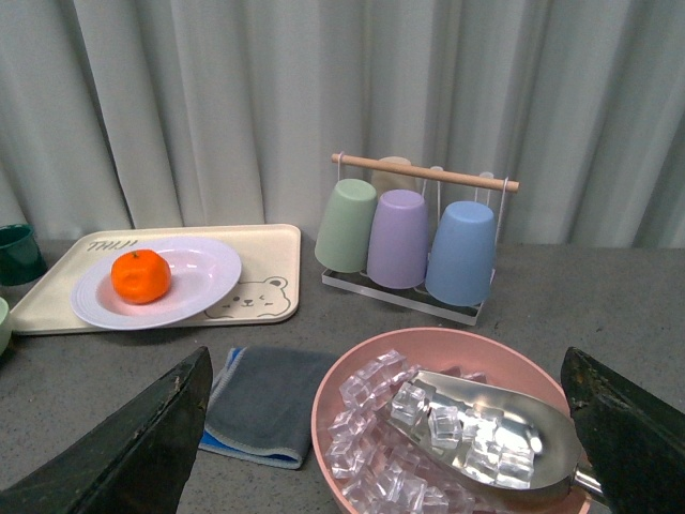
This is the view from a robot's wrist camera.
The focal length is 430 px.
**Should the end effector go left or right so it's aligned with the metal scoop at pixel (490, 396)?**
Right

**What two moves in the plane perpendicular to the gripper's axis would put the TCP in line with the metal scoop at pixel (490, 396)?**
10.9 cm to the right, 19.3 cm down

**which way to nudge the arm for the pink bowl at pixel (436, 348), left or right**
Right

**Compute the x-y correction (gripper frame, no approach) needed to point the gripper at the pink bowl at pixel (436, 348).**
7.8 cm to the right, 19.9 cm down

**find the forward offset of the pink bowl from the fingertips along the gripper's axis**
22.8 cm

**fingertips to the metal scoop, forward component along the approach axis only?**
16.4 cm

